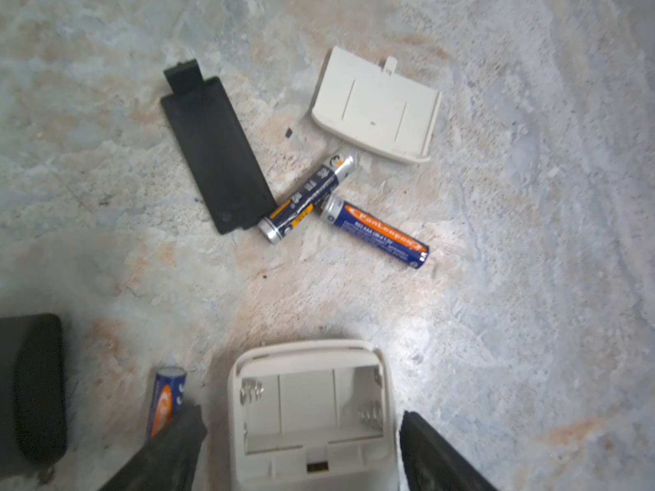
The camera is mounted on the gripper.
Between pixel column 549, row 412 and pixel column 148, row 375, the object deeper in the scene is pixel column 549, row 412.
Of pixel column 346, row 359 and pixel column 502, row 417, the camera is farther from pixel column 502, row 417.
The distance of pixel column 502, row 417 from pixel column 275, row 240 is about 11.3 centimeters.
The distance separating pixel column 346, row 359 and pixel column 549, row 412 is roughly 9.5 centimeters.
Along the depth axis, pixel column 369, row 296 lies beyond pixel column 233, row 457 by 2.9 centimeters.
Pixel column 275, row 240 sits 9.8 centimeters from the camera.
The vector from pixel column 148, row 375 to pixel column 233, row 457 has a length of 4.0 centimeters.
